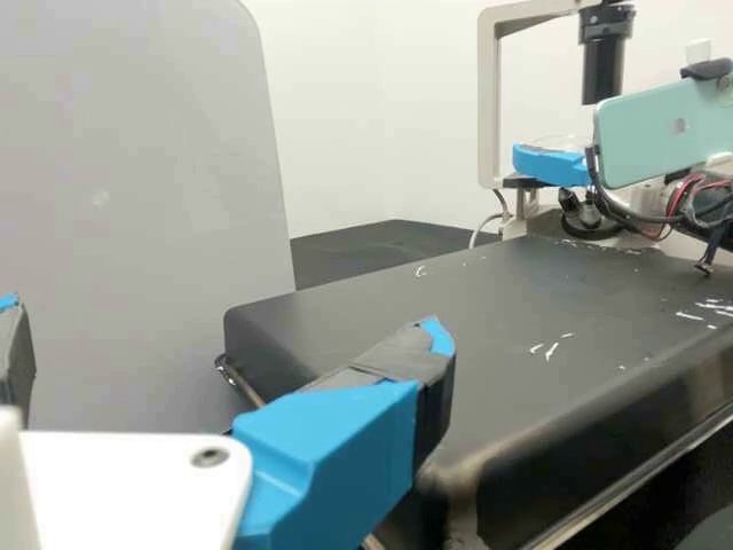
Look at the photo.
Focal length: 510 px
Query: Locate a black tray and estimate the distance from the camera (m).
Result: (515, 308), 0.319 m
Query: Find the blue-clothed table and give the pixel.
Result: I can't see the blue-clothed table here.
